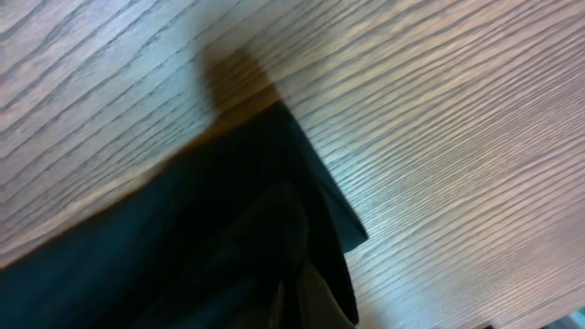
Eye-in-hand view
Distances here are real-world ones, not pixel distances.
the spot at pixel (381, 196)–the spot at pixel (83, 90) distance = 203 mm
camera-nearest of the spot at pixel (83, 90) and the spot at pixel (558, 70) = The spot at pixel (83, 90)
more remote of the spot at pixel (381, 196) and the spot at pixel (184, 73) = The spot at pixel (381, 196)
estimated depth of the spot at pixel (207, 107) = 173 mm
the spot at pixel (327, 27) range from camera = 164 mm
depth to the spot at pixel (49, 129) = 164 mm
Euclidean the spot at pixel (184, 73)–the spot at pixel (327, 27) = 83 mm
